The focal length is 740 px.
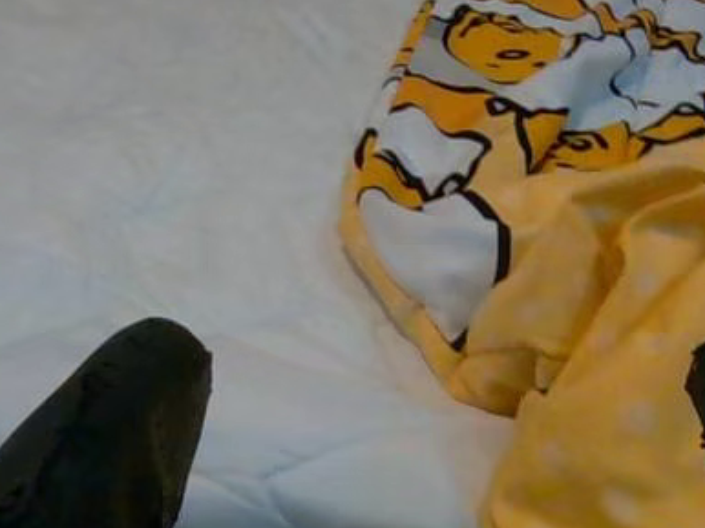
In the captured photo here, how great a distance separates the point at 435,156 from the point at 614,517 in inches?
10.68

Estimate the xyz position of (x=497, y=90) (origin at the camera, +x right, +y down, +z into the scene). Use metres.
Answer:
(0.101, -0.119, 0.511)

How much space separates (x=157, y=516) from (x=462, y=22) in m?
0.593

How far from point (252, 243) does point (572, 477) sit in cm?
23.4

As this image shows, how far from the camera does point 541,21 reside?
2.037 feet

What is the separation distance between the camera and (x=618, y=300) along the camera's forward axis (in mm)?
248

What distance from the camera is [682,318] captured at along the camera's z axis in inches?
9.16

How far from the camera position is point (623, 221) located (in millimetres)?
263

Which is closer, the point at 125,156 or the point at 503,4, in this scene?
the point at 125,156

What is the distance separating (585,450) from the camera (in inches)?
8.72

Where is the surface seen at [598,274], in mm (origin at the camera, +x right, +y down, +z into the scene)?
(89, 4, 262)

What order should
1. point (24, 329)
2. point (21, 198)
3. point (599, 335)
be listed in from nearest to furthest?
point (599, 335) < point (24, 329) < point (21, 198)

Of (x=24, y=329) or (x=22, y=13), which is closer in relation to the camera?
(x=24, y=329)

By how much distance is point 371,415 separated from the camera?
0.290 meters

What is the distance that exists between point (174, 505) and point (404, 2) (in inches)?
25.73

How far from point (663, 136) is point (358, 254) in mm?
229

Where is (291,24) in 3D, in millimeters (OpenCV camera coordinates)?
(-51, -203, 642)

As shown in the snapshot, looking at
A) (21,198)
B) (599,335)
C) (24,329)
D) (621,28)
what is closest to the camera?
(599,335)

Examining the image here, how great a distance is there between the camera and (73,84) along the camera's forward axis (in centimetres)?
55.6

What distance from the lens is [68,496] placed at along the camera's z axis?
6.5 cm

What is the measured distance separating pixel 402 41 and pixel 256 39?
0.120 meters

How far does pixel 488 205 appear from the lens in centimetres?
34.5

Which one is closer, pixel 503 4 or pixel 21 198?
pixel 21 198
